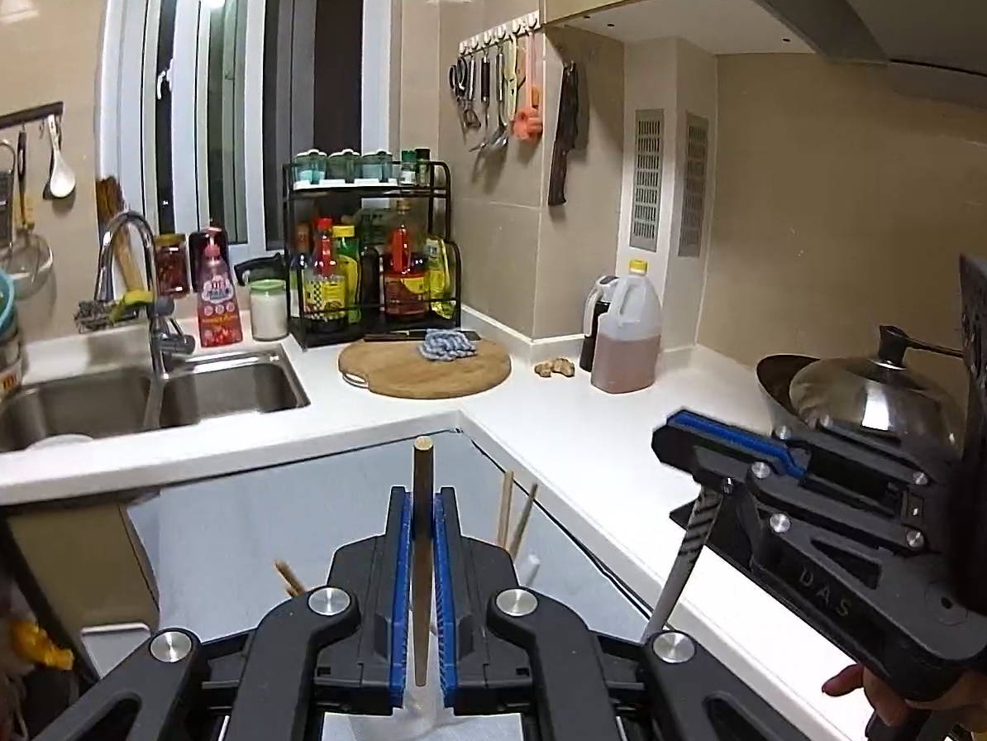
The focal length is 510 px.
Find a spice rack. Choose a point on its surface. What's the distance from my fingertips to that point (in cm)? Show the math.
Where the fingertips would meet: pixel (424, 506), depth ≈ 13.1 cm
Spice rack: pixel (425, 203), depth ≈ 127.6 cm
Ahead = object depth - fingertip depth = 127.6 - 13.1 = 114.5 cm
Right of the fingertips ≈ 0.1 cm
Down from the fingertips ≈ -47.8 cm
Total distance = √(ahead² + right² + down²) = √(114.5² + 0.1² + (-47.8)²) = 124.1 cm
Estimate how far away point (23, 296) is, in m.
0.922
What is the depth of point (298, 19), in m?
1.079
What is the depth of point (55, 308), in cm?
100.0
